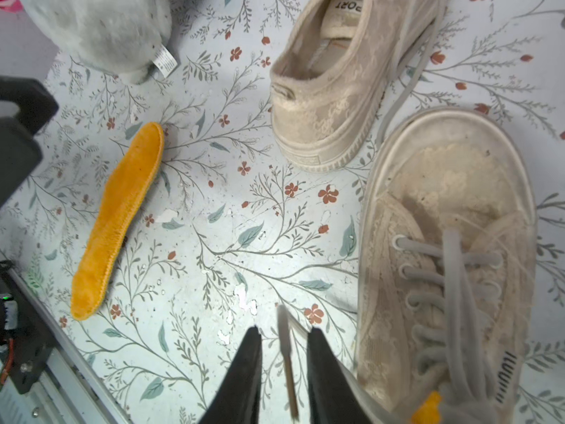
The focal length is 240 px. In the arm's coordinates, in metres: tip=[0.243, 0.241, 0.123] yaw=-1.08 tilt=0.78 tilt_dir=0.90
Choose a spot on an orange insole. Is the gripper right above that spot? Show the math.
Orange insole: pixel (429, 407)
Going straight down, the gripper lands at: (334, 306)
Gap right in the picture ≈ 0.053 m
Gap up in the picture ≈ -0.027 m
Picture right, in the arm's axes = (cos(yaw), sin(yaw)) = (cos(-1.08), sin(-1.08)) = (0.471, -0.882)
Picture up, in the arm's axes = (-sin(yaw), cos(yaw)) = (0.882, 0.471)
Move = gap right × picture right + gap up × picture up = 0.053 × (0.471, -0.882) + (-0.027) × (0.882, 0.471) = (0.001, -0.059) m
Goal = tip + move = (0.243, 0.241) + (0.001, -0.059) = (0.244, 0.182) m
Distance to move = √(0.001² + (-0.059)²) = 0.059 m
Lined up (within 0.02 m)? 0.059 ≥ 0.02, so no
